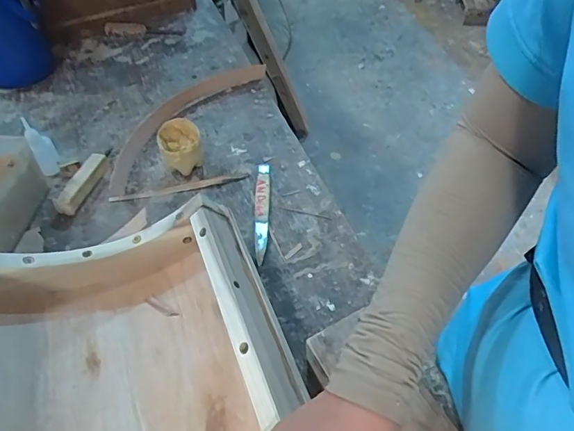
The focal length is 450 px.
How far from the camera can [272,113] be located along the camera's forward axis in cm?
69.5

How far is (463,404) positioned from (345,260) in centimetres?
20.8

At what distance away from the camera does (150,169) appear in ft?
2.046

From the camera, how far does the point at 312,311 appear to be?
1.562 feet

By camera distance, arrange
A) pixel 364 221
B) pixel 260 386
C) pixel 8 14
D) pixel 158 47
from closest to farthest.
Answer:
pixel 260 386 → pixel 8 14 → pixel 158 47 → pixel 364 221

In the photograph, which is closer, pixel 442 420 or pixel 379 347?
pixel 379 347

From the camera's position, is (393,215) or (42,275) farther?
(393,215)

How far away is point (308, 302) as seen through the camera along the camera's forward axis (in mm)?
483

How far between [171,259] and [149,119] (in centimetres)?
25.7

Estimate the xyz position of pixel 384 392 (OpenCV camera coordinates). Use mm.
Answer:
(59, 108, 272)

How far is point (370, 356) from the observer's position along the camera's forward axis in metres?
0.281

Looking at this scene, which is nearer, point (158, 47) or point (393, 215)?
point (158, 47)

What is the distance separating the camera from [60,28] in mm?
823

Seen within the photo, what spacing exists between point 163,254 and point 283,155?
236mm

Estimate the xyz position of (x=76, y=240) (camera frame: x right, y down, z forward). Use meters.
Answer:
(-0.258, 0.031, 0.549)

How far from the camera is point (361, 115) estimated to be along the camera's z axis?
6.804 feet

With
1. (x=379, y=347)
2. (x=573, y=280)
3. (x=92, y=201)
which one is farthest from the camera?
(x=92, y=201)

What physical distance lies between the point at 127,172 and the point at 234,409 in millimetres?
376

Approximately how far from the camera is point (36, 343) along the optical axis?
43.0 centimetres

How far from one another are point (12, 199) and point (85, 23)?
0.504 metres

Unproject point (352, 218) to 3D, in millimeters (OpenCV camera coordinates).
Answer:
(238, 11, 1618)

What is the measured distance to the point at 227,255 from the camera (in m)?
0.436

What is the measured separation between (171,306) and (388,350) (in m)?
0.261
